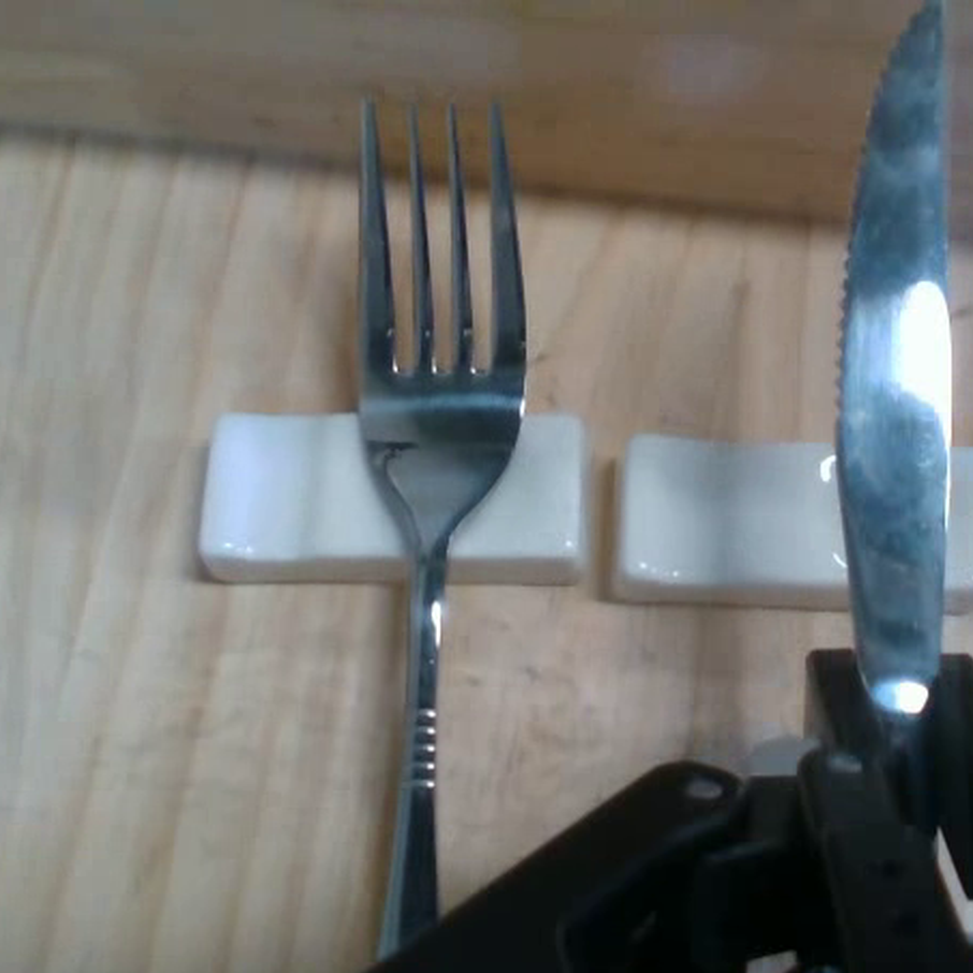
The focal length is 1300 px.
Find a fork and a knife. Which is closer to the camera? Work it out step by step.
Fork: pixel (441, 428), depth ~ 25.0 cm
Knife: pixel (896, 316), depth ~ 16.6 cm
Compare the depths: 16.6 < 25.0
Closer: knife
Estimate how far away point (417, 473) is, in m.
0.251
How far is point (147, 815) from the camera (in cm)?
25.3
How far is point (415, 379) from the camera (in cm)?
25.1
